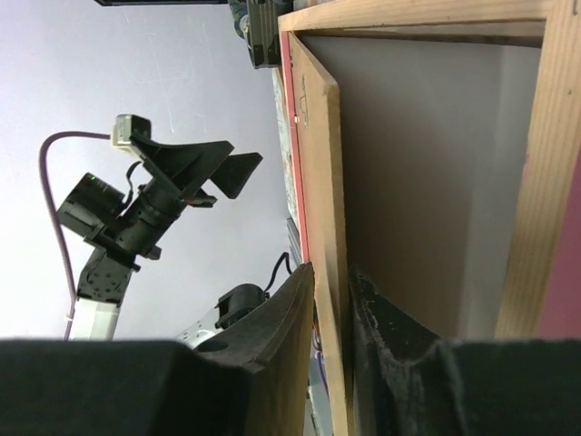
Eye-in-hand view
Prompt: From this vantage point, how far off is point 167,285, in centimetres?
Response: approx. 94.2 centimetres

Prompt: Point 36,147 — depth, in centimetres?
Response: approx. 79.4 centimetres

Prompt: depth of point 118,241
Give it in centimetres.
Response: approx. 53.9 centimetres

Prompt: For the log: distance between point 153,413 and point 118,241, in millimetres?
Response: approx. 551 millimetres

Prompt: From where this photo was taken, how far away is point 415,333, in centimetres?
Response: approx. 7.7 centimetres

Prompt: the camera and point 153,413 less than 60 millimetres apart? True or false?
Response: true

